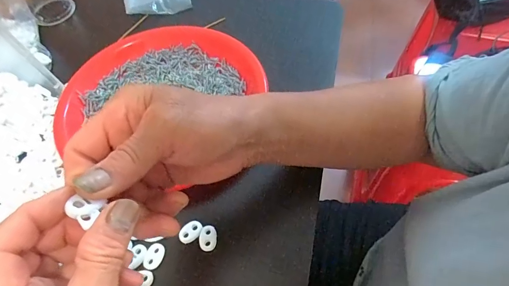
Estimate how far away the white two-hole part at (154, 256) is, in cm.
29.4
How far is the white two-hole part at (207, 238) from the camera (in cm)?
29.9
